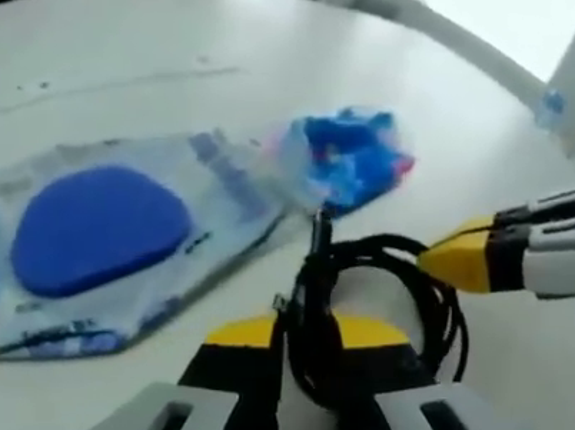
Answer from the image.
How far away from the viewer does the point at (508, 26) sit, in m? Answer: 1.332 m
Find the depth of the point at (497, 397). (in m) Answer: 0.145 m
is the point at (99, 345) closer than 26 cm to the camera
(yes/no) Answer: yes
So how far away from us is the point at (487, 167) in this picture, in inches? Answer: 14.8 in
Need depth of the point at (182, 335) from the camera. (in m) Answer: 0.136 m
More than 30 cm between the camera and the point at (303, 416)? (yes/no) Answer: no
